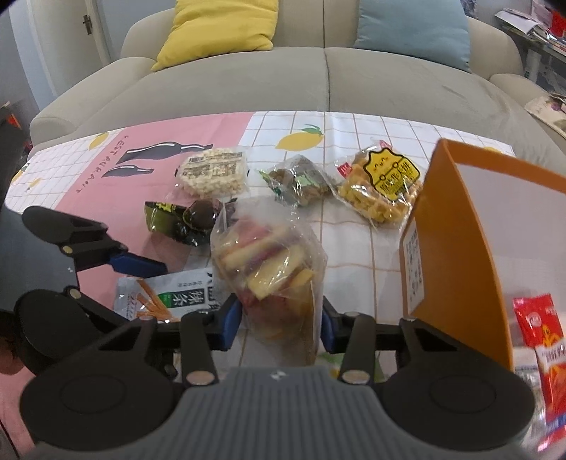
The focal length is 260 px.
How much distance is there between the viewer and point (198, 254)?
0.766 ft

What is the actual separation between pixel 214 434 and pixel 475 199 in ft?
0.69

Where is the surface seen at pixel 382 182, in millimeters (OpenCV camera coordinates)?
(97, -54, 235)

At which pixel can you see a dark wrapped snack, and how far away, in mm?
(191, 221), 221 mm

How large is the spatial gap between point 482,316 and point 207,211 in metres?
0.21

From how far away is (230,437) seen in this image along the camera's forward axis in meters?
0.04

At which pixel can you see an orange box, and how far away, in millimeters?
(456, 248), 109 millimeters

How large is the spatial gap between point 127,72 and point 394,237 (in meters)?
1.12

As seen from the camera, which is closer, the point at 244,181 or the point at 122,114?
the point at 244,181

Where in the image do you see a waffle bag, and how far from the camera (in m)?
(384, 184), 0.234 m

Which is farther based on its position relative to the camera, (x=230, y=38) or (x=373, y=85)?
(x=230, y=38)

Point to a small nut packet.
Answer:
(301, 180)

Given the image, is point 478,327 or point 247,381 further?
point 478,327

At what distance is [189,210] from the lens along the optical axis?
0.23 metres

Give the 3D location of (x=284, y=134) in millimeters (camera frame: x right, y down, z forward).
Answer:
(7, -147, 356)

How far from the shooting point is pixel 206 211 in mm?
227

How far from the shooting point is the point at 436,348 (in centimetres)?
6.9

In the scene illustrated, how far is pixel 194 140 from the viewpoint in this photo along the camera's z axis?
0.37 metres

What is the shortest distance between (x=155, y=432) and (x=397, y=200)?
24.2 centimetres

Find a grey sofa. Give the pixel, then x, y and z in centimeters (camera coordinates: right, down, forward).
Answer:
(318, 78), at (9.1, -37.2, 53.1)

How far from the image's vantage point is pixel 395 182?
234 mm

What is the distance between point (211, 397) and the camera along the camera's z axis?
4.8cm

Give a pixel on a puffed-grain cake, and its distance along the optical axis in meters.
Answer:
[214, 173], 0.272 meters
